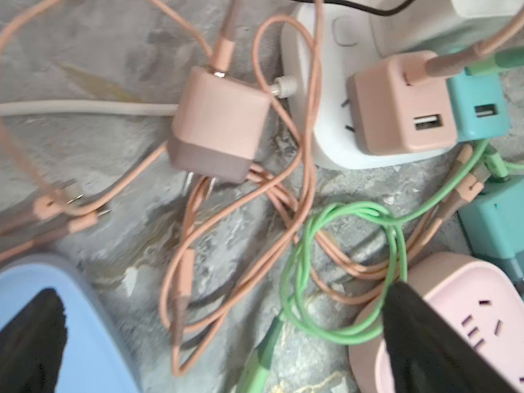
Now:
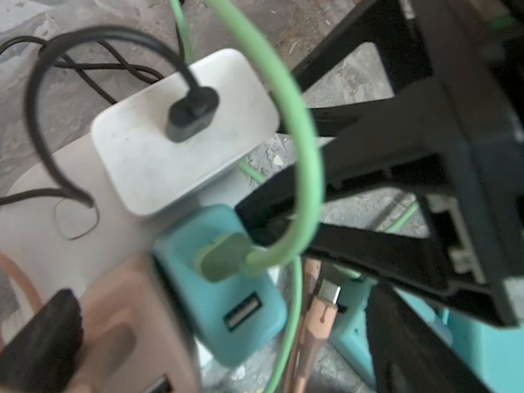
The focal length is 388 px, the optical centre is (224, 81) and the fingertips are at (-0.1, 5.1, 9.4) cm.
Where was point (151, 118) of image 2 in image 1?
out of view
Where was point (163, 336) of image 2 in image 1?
[443, 93]
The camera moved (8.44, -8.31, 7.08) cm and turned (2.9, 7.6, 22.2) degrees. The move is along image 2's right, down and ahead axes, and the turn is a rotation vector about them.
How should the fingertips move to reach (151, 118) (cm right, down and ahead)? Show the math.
Match in image 1: out of view, so can't triangulate
Depth by eye ≈ 11.6 cm
Right of the camera = (x - centre x) · depth / focal length = (151 - 224) · 11.6 / 388 = -2.2 cm
Down from the camera = (y - centre y) · depth / focal length = (118 - 81) · 11.6 / 388 = 1.1 cm
Offset = (right, down, depth) - fingertips = (-2.2, 1.1, 11.6) - (-0.1, 5.1, 9.4) = (-2.1, -4.0, 2.2) cm
Between the fingers? no
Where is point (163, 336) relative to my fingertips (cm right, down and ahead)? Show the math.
Match in image 1: (443, 93)
Lens distortion: small
With the camera's turn undone = (443, 93) rotated by (-2.9, -7.6, -22.2) degrees = (373, 42)
Parallax in y = 42 - 336 = -294 px
Pixels from centre = 42 - 81 = -39 px
Depth = (focal length · move down - pixels from centre · move ahead) / parallax = (388 · (-8.31) - (-39) · 7.08) / (-294) = (-3224.28 - (-276.12)) / (-294) = -2948.16 / (-294) = 10.0 cm
Right of the camera ≈ -1.6 cm
Down from the camera ≈ 6.1 cm
Offset = (right, down, depth) - fingertips = (-1.6, 6.1, 10.0) - (-0.1, 5.1, 9.4) = (-1.5, 1.0, 0.6) cm
Between the fingers? maybe
